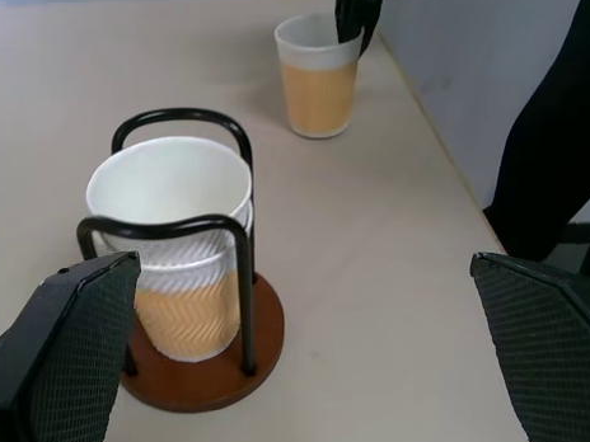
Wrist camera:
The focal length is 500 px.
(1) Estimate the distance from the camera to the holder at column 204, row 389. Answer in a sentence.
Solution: The camera is 25.4 centimetres from the holder at column 204, row 389.
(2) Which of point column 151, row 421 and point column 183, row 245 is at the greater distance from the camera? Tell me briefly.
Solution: Looks like point column 151, row 421.
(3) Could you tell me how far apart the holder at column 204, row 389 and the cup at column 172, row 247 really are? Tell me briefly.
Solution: Estimated: 9.6 centimetres.
